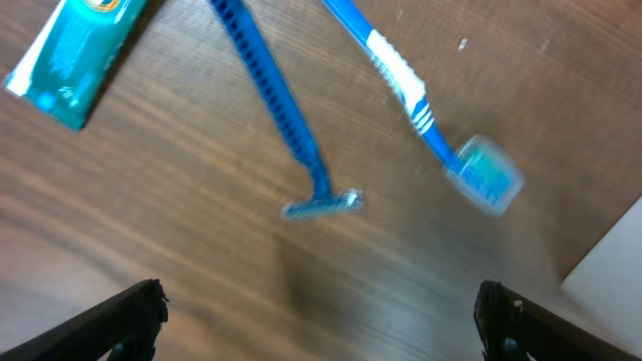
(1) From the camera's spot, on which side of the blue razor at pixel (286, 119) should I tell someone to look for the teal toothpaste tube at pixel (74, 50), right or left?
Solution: left
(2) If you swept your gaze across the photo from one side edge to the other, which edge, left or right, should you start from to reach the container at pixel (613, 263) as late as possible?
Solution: left
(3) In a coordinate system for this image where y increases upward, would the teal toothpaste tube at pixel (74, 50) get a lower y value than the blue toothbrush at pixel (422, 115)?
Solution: no
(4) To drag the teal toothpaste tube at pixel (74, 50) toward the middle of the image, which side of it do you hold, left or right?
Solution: right
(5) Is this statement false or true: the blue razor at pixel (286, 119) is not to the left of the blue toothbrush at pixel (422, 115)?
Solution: false
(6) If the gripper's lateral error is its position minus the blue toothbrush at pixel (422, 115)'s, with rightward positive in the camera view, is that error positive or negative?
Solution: negative
